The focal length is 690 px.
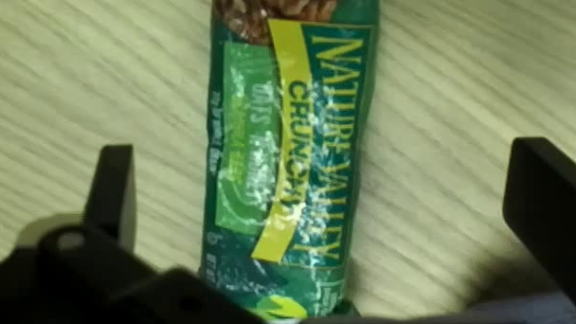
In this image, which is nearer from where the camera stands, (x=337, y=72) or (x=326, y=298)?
(x=337, y=72)

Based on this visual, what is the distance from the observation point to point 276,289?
0.632 ft

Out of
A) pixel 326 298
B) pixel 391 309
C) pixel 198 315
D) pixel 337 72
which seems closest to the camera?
pixel 198 315

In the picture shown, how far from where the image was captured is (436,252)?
210 millimetres

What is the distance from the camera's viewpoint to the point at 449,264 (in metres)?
0.211

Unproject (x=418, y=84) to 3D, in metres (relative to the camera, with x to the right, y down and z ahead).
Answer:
(0.034, -0.021, 0.191)

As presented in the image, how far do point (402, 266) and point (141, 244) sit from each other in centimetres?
8.1

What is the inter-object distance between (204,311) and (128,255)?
22mm

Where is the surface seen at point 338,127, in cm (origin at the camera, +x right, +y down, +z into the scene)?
(1.2, -0.9, 17.3)

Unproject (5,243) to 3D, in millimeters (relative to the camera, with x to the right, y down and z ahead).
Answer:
(-97, 28, 231)

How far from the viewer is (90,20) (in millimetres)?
196

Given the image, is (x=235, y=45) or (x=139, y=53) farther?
(x=139, y=53)

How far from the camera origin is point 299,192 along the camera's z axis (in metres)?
0.181

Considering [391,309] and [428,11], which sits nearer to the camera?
[428,11]

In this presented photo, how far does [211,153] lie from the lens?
7.20 inches

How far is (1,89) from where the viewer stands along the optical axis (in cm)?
20.8

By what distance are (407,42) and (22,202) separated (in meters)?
0.133

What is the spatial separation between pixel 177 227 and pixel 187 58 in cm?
5.6

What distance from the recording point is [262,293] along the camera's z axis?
0.636ft

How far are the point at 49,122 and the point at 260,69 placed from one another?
0.081 metres

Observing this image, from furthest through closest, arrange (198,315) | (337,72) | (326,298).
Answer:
1. (326,298)
2. (337,72)
3. (198,315)

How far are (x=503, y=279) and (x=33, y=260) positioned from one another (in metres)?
0.142

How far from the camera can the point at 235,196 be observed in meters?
0.184
